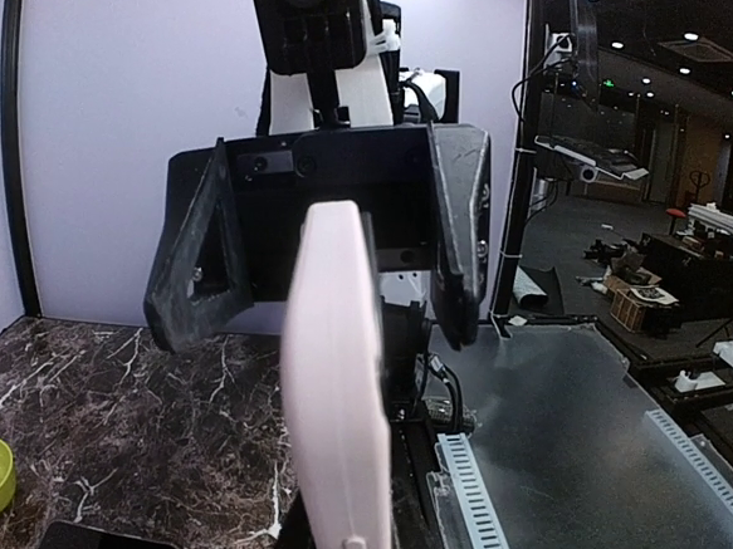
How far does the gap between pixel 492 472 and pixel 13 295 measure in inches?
37.96

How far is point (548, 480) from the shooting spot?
465 mm

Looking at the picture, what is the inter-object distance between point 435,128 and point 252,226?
0.081 metres

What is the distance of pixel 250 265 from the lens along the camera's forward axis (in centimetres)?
17.3

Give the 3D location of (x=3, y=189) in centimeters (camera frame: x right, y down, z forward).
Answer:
(-74.2, -17.5, 65.1)

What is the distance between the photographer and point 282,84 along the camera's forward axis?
170 mm

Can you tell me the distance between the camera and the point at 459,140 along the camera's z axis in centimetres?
13.5

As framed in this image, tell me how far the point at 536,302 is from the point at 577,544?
2.669 m

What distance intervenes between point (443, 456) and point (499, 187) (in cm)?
49.1

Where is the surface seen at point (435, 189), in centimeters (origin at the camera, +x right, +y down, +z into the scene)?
(2.0, -2.4, 11.9)

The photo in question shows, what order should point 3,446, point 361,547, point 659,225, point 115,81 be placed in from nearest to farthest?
point 361,547, point 3,446, point 115,81, point 659,225

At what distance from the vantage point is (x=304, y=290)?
61 millimetres

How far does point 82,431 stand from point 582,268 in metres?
4.035

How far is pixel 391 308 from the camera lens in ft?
1.861

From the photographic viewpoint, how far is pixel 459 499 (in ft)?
1.429

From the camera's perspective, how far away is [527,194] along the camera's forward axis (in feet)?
2.494

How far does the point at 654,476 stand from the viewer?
455 mm

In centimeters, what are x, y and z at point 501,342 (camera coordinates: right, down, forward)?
(26.0, 13.1, 80.2)

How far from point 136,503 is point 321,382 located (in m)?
0.470

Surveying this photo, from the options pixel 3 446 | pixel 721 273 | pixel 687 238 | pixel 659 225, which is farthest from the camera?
pixel 659 225

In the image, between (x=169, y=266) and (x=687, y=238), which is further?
(x=687, y=238)

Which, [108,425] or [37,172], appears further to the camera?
[37,172]

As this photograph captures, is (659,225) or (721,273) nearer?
(721,273)
